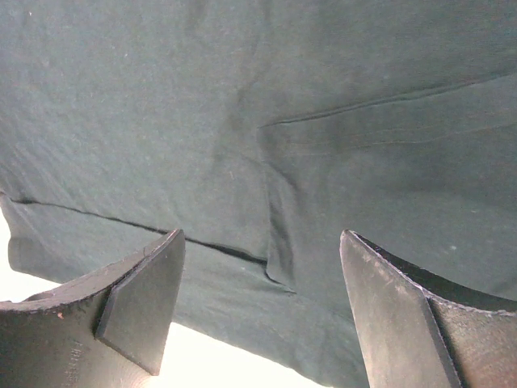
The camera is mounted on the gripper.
Measured along the approach axis, the fingertips are short of the black cloth at 264,127 by 0.08 meters.
